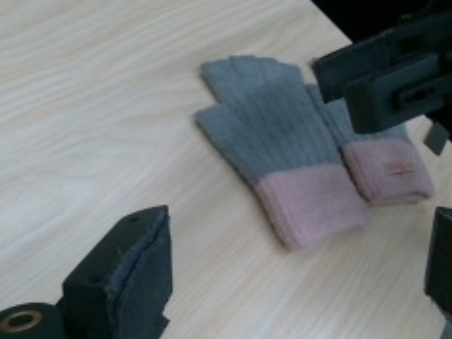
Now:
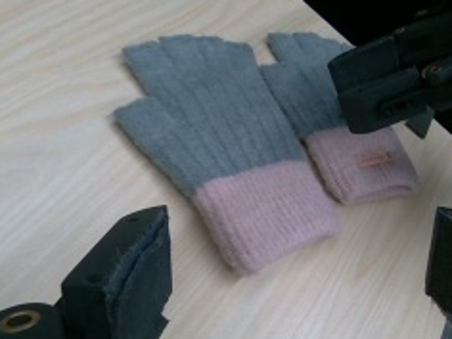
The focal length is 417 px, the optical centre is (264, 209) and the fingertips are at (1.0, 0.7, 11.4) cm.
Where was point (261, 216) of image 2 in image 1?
[309, 205]
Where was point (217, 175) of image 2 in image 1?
[275, 169]
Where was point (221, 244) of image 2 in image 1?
[278, 223]
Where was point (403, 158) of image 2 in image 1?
[422, 169]
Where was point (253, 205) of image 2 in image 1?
[303, 196]
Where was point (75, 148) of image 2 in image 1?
[166, 140]
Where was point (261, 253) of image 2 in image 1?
[309, 233]
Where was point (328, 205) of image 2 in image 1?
[360, 202]
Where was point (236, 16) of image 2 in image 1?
[286, 42]
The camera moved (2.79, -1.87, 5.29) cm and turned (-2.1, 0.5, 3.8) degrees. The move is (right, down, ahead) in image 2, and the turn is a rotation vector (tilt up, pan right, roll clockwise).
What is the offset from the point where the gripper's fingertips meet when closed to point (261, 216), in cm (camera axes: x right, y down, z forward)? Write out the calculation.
Match in image 1: (309, 205)
Lens distortion: small
Corrected for the turn = (309, 205) rotated by (2.1, -0.5, -3.8) degrees = (305, 187)
Parallax in x = 305 - 261 = 44 px
Pixels from centre = 305 - 264 = 41 px
Depth = (focal length · move right - pixels from centre · move ahead) / parallax = (417 · 2.79 - 41 · 5.29) / 44 = (1163.43 - 216.89) / 44 = 946.54 / 44 = 21.5 cm
Right of the camera = (x - centre x) · depth / focal length = (261 - 264) · 21.5 / 417 = -0.2 cm
Down from the camera = (y - centre y) · depth / focal length = (216 - 209) · 21.5 / 417 = 0.4 cm
Offset = (right, down, depth) - fingertips = (-0.2, 0.4, 21.5) - (1.0, 0.7, 11.4) = (-1.2, -0.3, 10.1) cm
Would the fingertips close on that exact spot? no
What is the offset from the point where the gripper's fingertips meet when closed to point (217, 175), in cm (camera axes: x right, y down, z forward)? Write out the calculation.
Match in image 1: (275, 169)
Lens distortion: small
Corrected for the turn = (275, 169) rotated by (2.1, -0.5, -3.8) degrees = (268, 153)
Parallax in x = 268 - 217 = 51 px
Pixels from centre = 268 - 264 = 4 px
Depth = (focal length · move right - pixels from centre · move ahead) / parallax = (417 · 2.79 - 4 · 5.29) / 51 = (1163.43 - 21.16) / 51 = 1142.27 / 51 = 22.4 cm
Right of the camera = (x - centre x) · depth / focal length = (217 - 264) · 22.4 / 417 = -2.5 cm
Down from the camera = (y - centre y) · depth / focal length = (175 - 209) · 22.4 / 417 = -1.8 cm
Offset = (right, down, depth) - fingertips = (-2.5, -1.8, 22.4) - (1.0, 0.7, 11.4) = (-3.5, -2.5, 11.0) cm
Would the fingertips close on that exact spot? no
